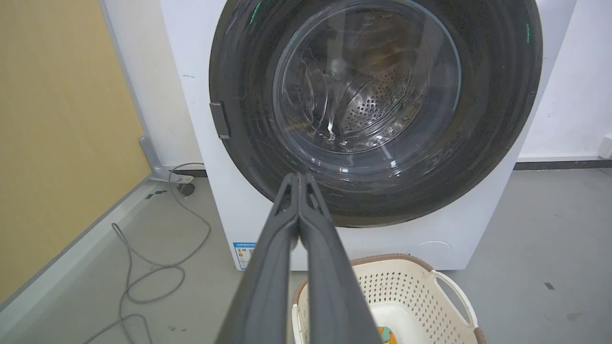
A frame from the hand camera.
Along the camera's viewing axis, the yellow panel at (x=57, y=133) is 651 mm out.
The estimated distance from the yellow panel at (x=57, y=133) to the spot at pixel (x=534, y=37) is 1084 mm.
The segment joining the spot at pixel (x=321, y=44) and the spot at pixel (x=133, y=32) has a length of 832 mm.
From where the picture was taken, the spot at pixel (x=224, y=167) is about 468 mm away.
